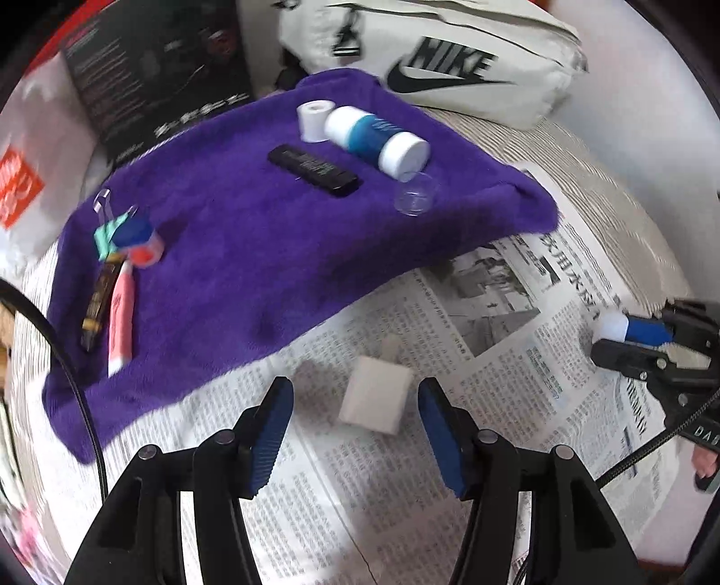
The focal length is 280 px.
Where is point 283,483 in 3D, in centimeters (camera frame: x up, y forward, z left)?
(-8.2, 11.1, 3.5)

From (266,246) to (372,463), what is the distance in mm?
134

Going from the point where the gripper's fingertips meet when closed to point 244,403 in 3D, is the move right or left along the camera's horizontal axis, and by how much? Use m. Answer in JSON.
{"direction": "left", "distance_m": 0.057}

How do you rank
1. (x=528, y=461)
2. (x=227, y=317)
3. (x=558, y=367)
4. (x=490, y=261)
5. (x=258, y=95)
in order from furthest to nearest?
(x=258, y=95) → (x=490, y=261) → (x=558, y=367) → (x=227, y=317) → (x=528, y=461)

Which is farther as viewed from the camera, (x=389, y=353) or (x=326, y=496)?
(x=389, y=353)

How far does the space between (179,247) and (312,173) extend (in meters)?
0.106

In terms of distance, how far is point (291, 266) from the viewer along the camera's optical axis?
0.153 metres

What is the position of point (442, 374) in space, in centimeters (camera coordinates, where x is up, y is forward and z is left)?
(-3.2, 13.4, -4.4)

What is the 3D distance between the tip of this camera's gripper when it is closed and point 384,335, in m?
0.030

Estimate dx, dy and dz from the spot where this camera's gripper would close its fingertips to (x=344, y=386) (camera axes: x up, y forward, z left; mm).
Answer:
(-1, 2, 6)

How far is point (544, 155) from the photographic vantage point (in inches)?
8.98

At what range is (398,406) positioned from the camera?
4.24 inches

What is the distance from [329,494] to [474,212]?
6.42 inches

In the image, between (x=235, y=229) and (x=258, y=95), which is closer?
(x=235, y=229)

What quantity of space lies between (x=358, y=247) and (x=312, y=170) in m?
0.093

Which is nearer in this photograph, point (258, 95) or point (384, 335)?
point (384, 335)

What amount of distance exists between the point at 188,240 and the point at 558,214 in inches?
11.49

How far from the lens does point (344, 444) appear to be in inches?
4.74

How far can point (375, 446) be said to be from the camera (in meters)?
0.120

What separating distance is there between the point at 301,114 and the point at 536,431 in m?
0.278

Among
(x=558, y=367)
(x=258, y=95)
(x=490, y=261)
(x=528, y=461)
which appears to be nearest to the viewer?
(x=528, y=461)

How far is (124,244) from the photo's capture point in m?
0.129

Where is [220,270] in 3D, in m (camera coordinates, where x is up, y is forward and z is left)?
(0.025, 0.152, 0.082)

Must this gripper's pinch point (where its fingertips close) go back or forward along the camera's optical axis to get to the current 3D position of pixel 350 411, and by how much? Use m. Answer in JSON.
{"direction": "back", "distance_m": 0.022}

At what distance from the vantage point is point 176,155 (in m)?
0.182

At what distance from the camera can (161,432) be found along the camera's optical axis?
118 mm

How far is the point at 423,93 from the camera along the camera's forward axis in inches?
8.77
